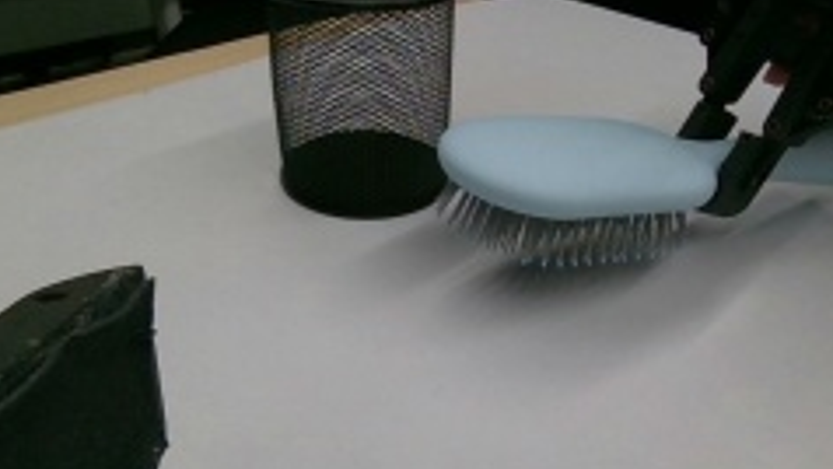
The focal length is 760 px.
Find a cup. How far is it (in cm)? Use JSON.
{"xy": [348, 22], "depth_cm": 29.5}
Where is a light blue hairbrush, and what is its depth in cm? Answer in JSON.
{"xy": [575, 190], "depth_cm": 27.9}
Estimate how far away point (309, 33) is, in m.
0.301
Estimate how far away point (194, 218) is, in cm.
34.1
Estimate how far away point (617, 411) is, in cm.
26.0
